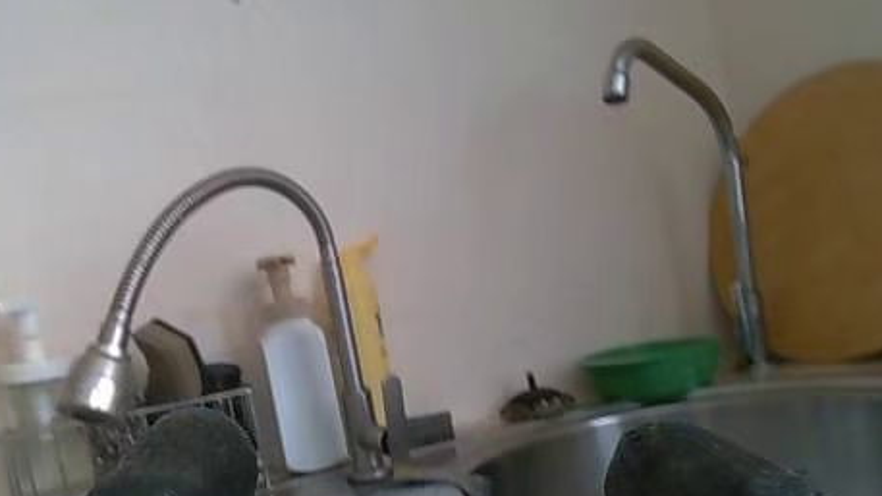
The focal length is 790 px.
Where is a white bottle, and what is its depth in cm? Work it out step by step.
Pixel: (294, 344)
Edge pixels: (275, 257), (320, 468)
Size in pixels = sqrt((320 - 275)**2 + (468 - 257)**2) = 216 px
Real size ~ 19.0 cm
Distance from the camera = focal length * real size / size in pixels = 790 * 19.0 / 216 = 69.5 cm
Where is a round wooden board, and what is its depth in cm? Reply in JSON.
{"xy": [869, 161], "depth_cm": 76.5}
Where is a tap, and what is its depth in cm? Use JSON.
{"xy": [633, 51], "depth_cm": 69.6}
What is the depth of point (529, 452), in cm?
69.1
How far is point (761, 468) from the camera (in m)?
0.078
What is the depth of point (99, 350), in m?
0.452
